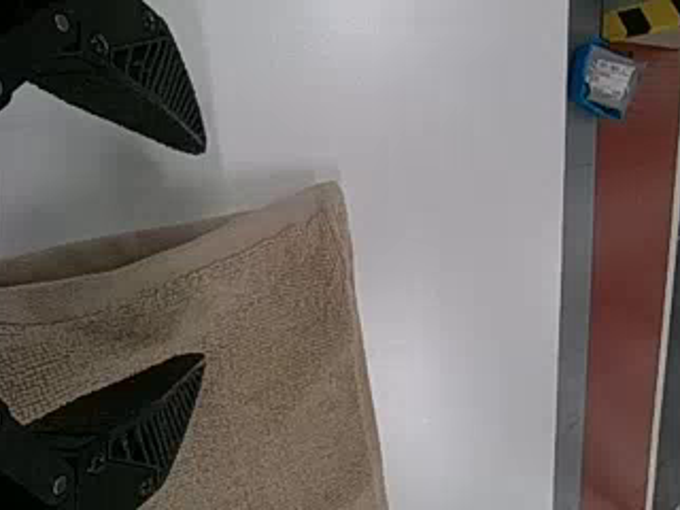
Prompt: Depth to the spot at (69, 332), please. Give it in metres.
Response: The depth is 0.182 metres.

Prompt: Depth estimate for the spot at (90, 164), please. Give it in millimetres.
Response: Depth: 179 millimetres.

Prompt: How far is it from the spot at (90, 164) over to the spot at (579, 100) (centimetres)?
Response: Looks like 185.3 centimetres.

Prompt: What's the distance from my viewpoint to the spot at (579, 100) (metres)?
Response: Looks like 1.646 metres.

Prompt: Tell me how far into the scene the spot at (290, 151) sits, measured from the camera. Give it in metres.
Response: Around 0.221 metres.

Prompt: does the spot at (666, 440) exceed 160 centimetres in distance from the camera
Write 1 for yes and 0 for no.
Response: 1

